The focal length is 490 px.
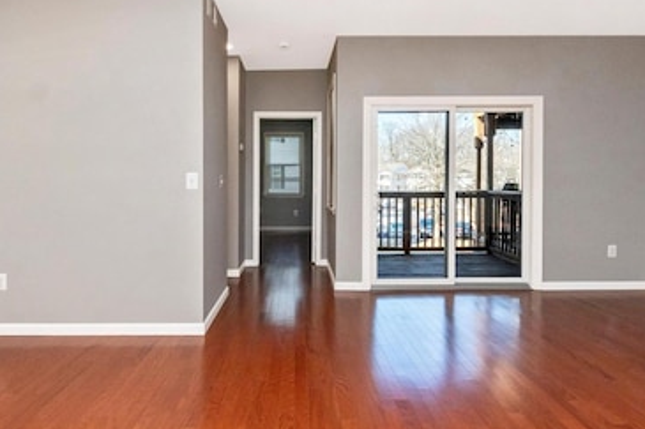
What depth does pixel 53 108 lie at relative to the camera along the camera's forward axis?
3.36m

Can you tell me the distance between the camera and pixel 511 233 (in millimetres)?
6435

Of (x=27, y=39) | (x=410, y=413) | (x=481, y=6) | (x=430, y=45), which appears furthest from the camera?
(x=430, y=45)

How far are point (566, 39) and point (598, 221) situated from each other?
1.90 m

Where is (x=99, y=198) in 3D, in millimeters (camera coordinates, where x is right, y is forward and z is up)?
(-1649, 3445, 120)

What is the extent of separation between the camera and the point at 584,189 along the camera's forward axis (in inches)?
213

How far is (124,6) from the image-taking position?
3.36 metres

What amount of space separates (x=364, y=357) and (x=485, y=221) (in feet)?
13.4

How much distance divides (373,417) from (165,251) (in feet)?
6.20

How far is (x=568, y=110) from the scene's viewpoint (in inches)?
210

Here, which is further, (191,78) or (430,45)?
(430,45)

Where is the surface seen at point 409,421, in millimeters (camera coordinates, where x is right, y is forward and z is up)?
(390, 2474, -975)

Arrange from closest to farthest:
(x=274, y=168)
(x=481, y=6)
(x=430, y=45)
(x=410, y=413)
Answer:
(x=410, y=413) → (x=481, y=6) → (x=430, y=45) → (x=274, y=168)

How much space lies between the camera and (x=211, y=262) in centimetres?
390

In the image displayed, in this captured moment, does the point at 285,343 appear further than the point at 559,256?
No

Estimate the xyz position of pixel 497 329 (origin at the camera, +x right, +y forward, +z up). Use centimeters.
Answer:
(131, 403, -87)

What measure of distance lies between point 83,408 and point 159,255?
131 centimetres

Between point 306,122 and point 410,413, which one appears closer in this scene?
point 410,413

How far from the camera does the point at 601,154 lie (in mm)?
5405

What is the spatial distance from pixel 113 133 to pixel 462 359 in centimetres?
284

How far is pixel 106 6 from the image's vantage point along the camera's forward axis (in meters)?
3.34

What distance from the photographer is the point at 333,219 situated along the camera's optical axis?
18.9ft

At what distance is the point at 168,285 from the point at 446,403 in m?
2.02
